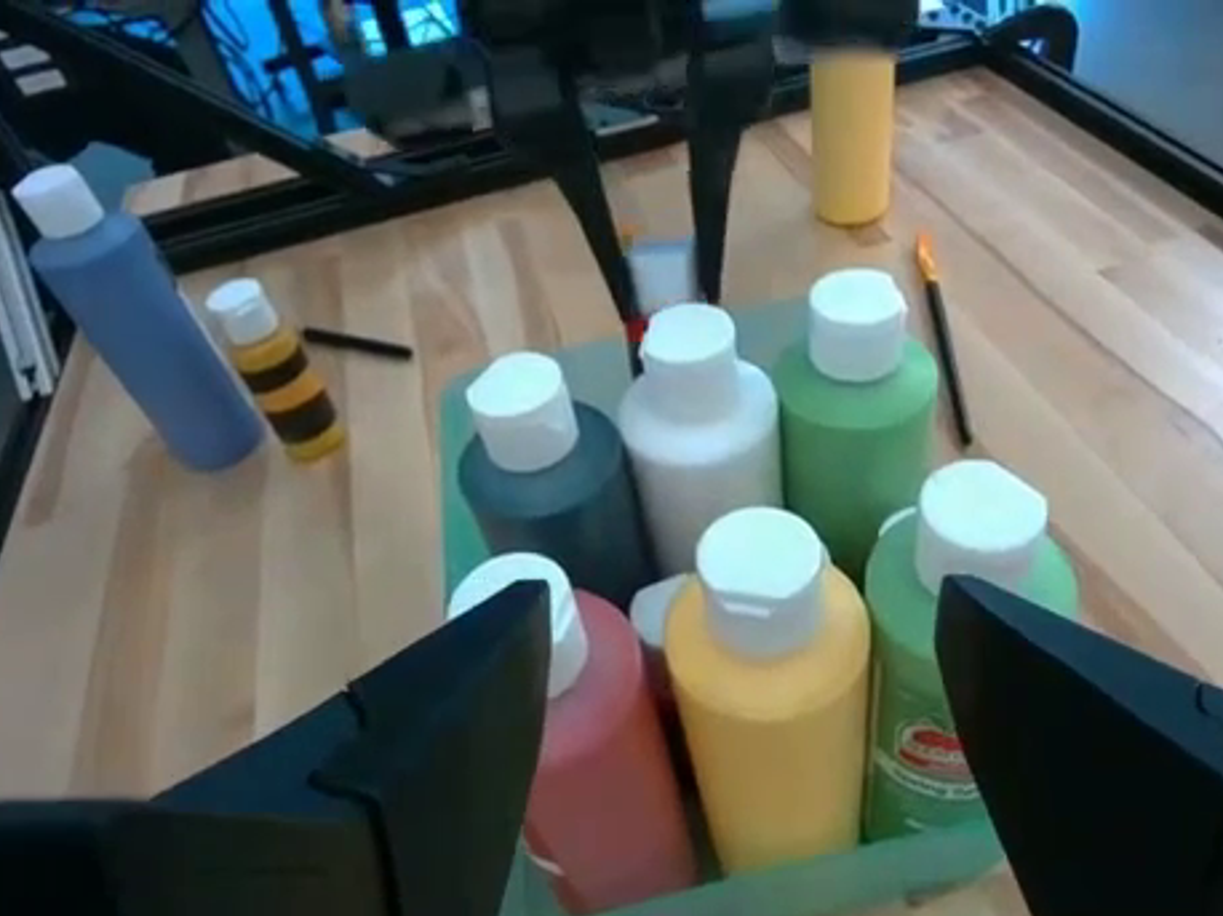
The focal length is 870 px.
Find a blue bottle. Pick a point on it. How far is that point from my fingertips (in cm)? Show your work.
Where the fingertips would meet: pixel (766, 622), depth ~ 10.9 cm
Blue bottle: pixel (94, 257), depth ~ 38.6 cm
Ahead = object depth - fingertip depth = 38.6 - 10.9 = 27.7 cm
Right of the fingertips ~ -27.4 cm
Down from the fingertips ~ -11.5 cm
Total distance = sqrt(ahead**2 + right**2 + down**2) = sqrt(27.7**2 + (-27.4)**2 + (-11.5)**2) = 40.6 cm
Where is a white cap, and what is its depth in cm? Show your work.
Pixel: (516, 396)
Edge pixels: (503, 355), (541, 469)
Apparent size = sqrt((541 - 503)**2 + (469 - 355)**2) = 120 px
Real size ~ 3.4 cm
Depth = focal length * real size / apparent size = 870 * 3.4 / 120 = 24.6 cm
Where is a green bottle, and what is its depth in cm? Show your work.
Pixel: (855, 375)
Edge pixels: (781, 424), (930, 424)
Apparent size = 930 - 781 = 149 px
Real size ~ 4.4 cm
Depth = focal length * real size / apparent size = 870 * 4.4 / 149 = 25.7 cm
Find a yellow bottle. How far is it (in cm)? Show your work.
Pixel: (767, 628)
Edge pixels: (679, 705), (869, 661)
Apparent size = sqrt((869 - 679)**2 + (705 - 661)**2) = 195 px
Real size ~ 4.5 cm
Depth = focal length * real size / apparent size = 870 * 4.5 / 195 = 20.1 cm
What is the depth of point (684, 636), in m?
0.20
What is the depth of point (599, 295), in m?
0.55
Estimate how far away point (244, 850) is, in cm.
4.2
